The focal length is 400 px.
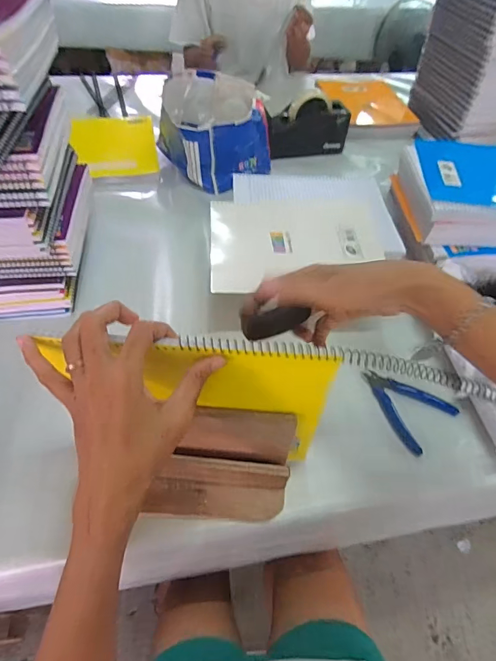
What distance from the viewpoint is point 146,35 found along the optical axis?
157.4 centimetres

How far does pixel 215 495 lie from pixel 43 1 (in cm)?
57.1

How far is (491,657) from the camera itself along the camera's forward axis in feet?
3.19

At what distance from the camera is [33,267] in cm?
55.6

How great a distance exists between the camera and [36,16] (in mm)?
416

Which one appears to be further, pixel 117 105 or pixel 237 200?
pixel 117 105

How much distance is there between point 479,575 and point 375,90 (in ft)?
4.24

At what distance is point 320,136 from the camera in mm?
851

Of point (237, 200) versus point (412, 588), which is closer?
point (237, 200)

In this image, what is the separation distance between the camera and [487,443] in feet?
1.61

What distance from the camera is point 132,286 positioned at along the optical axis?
0.61 meters

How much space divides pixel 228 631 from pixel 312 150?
0.90 meters

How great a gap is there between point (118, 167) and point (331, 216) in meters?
0.45

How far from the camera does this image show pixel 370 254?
1.873 feet

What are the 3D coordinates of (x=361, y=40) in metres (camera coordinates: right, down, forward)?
(0.467, -1.200, 1.655)

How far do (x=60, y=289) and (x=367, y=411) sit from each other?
0.45m

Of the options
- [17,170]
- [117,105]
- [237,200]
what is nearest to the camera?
[17,170]

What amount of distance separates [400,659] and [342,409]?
2.970 feet

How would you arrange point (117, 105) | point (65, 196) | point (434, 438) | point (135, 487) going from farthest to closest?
point (117, 105), point (65, 196), point (434, 438), point (135, 487)

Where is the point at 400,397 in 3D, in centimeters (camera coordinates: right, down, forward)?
(19.7, 8.7, 51.9)

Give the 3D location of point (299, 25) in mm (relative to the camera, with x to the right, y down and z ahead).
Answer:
(125, -745, 977)

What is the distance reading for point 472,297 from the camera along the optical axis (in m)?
0.31

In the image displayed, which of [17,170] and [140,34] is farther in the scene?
[140,34]
